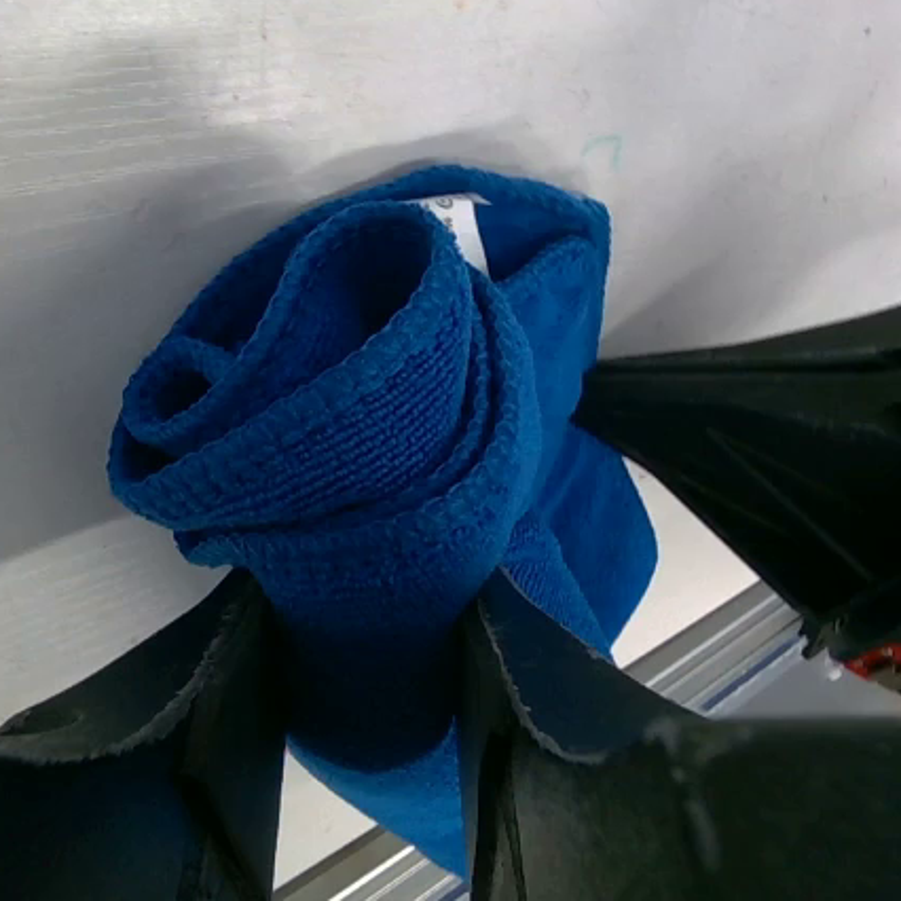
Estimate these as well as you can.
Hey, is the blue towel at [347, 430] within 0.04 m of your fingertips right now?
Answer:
No
